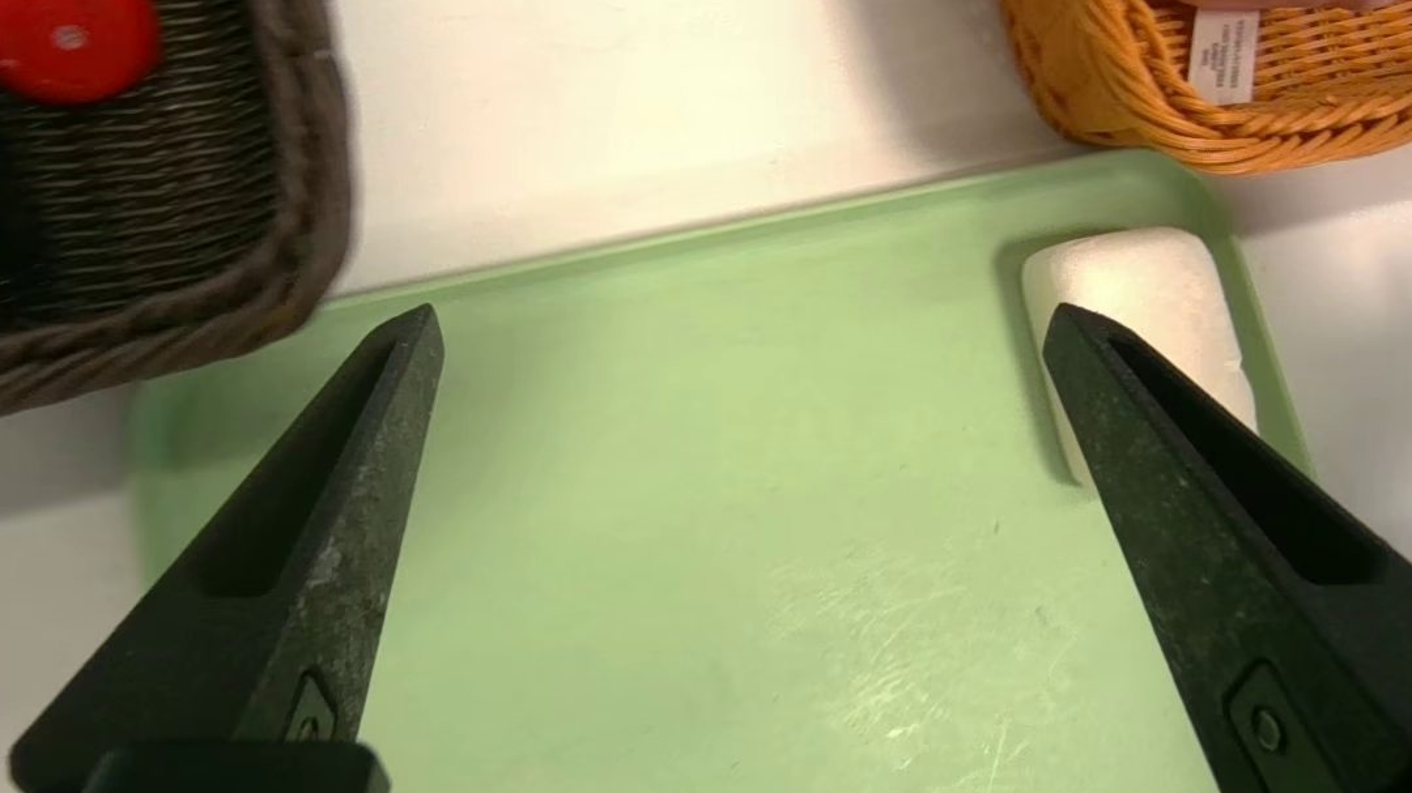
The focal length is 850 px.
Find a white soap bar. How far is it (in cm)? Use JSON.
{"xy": [1135, 275], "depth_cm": 28.1}
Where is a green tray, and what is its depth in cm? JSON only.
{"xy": [764, 597], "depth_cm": 27.6}
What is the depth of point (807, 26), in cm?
31.5
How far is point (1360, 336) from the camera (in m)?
0.321
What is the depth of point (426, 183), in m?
0.288
